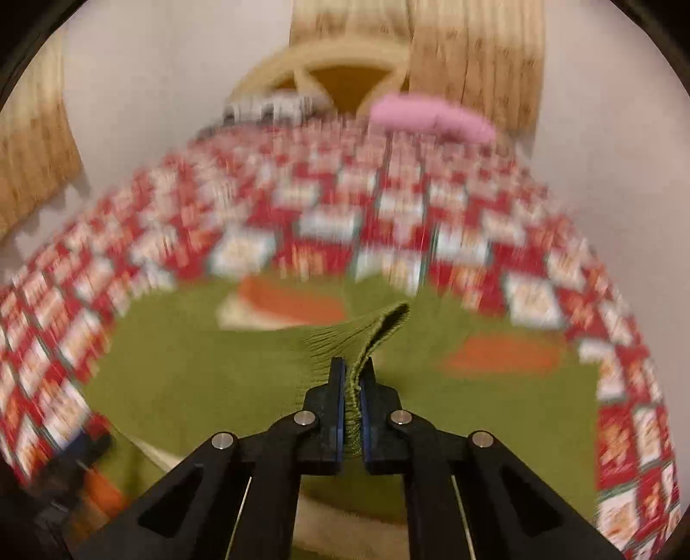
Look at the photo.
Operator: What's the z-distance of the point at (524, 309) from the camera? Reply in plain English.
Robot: Looking through the camera, the point at (524, 309) is about 249 millimeters away.
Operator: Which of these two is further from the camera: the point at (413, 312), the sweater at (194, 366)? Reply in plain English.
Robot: Between the point at (413, 312) and the sweater at (194, 366), the object deeper in the scene is the point at (413, 312).
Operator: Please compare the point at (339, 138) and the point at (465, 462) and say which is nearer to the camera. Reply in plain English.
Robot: Of the point at (339, 138) and the point at (465, 462), nearest the camera position is the point at (465, 462).
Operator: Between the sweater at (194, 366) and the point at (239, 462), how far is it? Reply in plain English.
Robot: distance from the point at (239, 462) to the sweater at (194, 366) is roughly 156 millimeters
